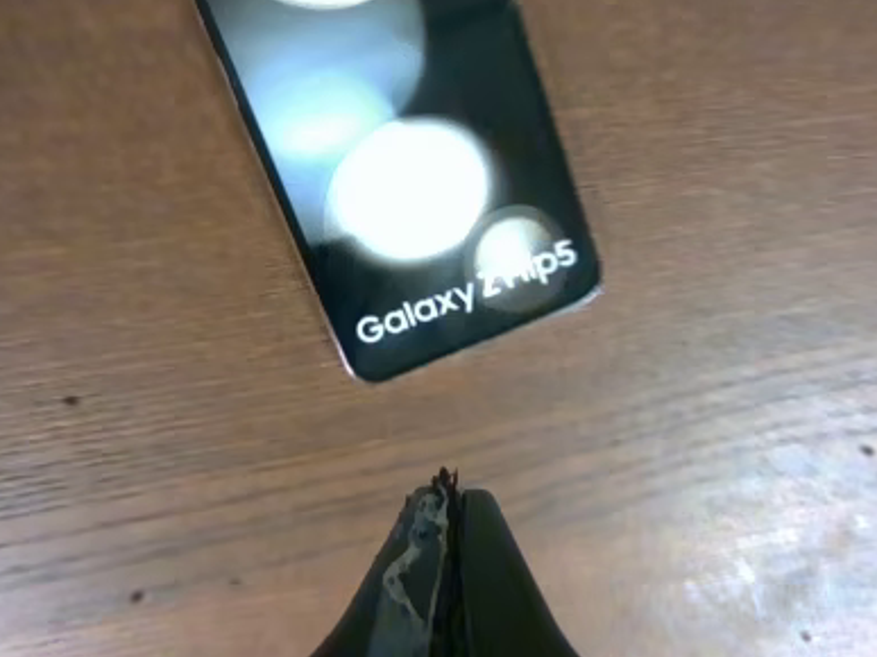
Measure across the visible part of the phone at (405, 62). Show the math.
True span ≈ 7.4 cm
Edges: (248, 125), (519, 17)
Span in the image = √((519 - 248)² + (125 - 17)²) = 292 px
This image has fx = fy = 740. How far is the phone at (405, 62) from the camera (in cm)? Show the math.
Distance from the camera = focal length × true span / span in the image = 740 × 7.4 / 292 = 18.8 cm
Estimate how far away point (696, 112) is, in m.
0.204
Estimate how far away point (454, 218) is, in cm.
19.5
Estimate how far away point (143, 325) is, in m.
0.191
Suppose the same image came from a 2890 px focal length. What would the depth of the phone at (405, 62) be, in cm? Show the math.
Distance from the camera = focal length × true span / span in the image = 2890 × 7.4 / 292 = 73.2 cm
